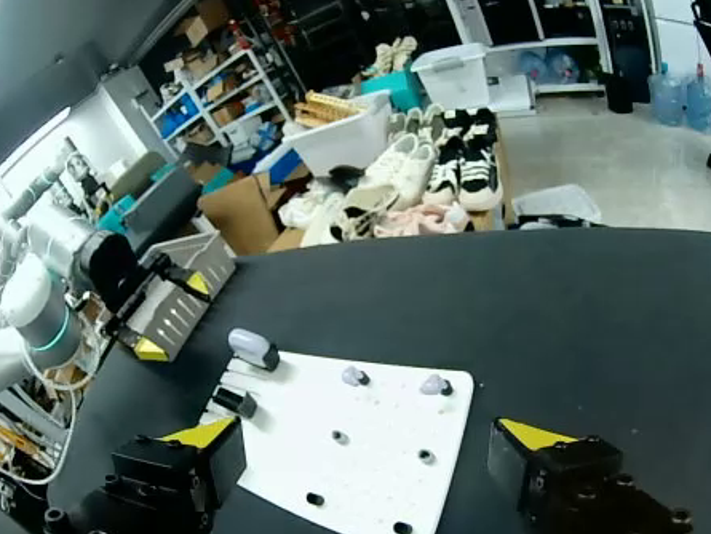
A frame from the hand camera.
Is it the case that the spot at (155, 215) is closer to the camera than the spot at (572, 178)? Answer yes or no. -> yes
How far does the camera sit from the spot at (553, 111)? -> Close to 2.19 m.
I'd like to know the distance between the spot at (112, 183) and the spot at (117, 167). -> 0.29 m
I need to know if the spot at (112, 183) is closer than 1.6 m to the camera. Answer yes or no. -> no
